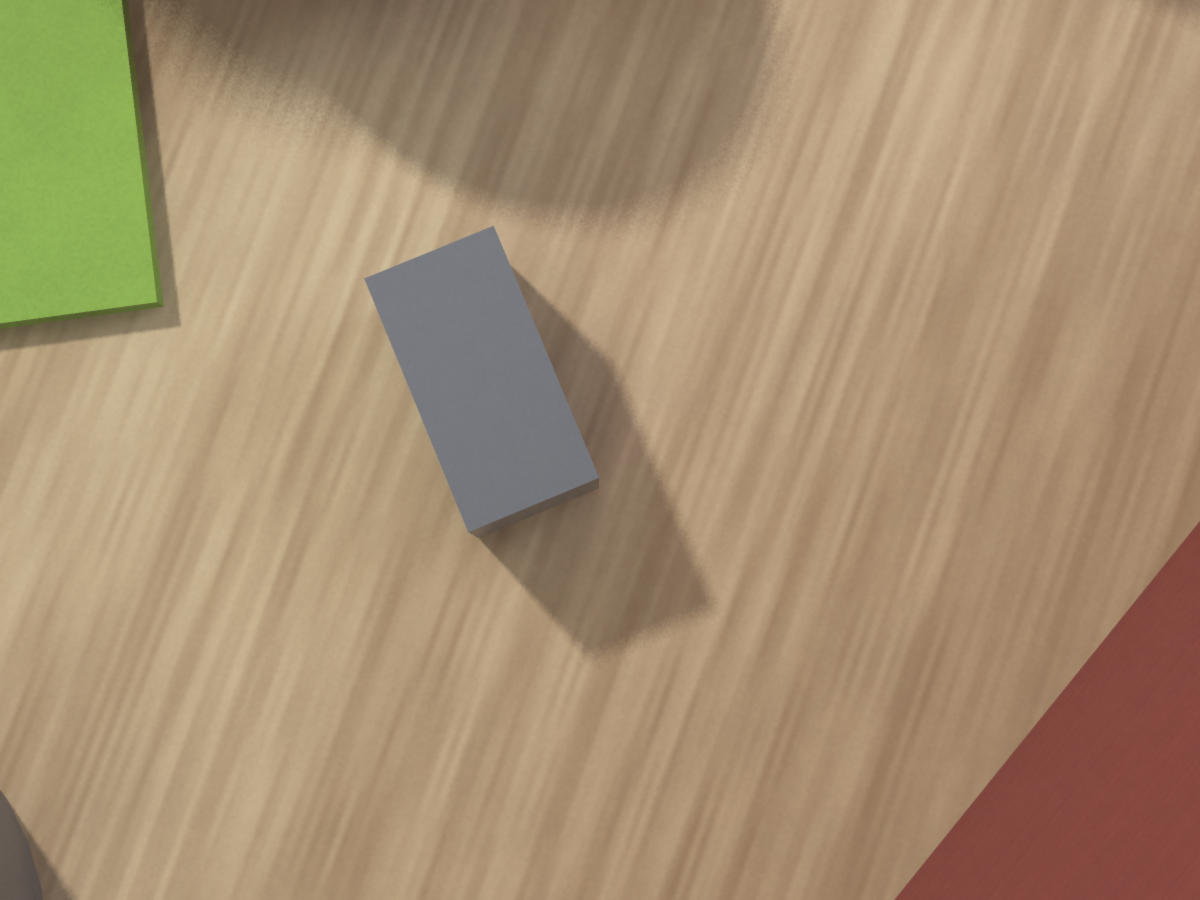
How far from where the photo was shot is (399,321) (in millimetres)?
264

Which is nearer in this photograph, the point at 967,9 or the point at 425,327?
the point at 425,327

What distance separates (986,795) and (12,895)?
150 millimetres

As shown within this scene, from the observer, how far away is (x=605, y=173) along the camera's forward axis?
290 mm

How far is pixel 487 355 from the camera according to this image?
26.3 centimetres

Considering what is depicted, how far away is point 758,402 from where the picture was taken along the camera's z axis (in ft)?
0.940

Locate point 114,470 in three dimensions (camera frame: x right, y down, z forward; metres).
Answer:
(-0.078, 0.003, 0.285)

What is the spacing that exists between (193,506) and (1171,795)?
156 millimetres

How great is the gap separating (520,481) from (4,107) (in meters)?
0.106

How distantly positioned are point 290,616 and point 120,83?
3.56 inches

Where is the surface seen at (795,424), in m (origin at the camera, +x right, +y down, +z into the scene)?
(0.032, -0.004, 0.286)

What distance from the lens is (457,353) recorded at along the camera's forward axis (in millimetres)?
263

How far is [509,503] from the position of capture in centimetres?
26.1

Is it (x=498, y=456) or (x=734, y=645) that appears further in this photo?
(x=734, y=645)

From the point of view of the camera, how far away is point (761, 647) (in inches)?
11.14

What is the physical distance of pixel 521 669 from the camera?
0.283 m

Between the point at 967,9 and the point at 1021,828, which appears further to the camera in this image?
the point at 967,9

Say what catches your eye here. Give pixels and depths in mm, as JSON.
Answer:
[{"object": "block", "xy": [483, 383], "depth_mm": 263}]
